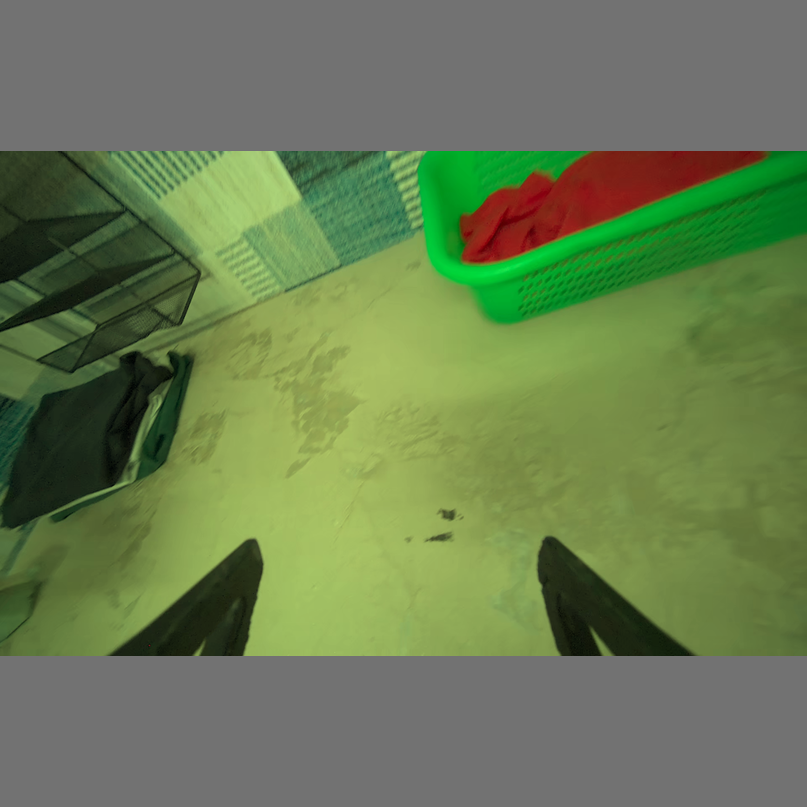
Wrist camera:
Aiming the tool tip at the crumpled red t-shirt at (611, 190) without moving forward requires 0.20 m right and 0.13 m up.
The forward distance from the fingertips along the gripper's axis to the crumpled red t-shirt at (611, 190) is 0.25 m.
